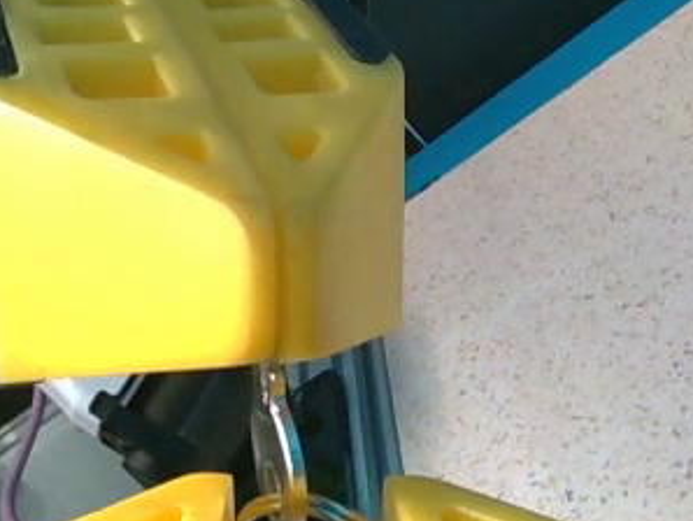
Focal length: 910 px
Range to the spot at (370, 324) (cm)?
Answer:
Roughly 9.8cm from the viewpoint.
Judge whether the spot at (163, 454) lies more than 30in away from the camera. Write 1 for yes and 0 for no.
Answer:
0
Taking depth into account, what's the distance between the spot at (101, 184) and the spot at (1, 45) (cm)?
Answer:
About 2.4cm.
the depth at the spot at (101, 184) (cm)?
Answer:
The camera is 8.3cm from the spot at (101, 184).
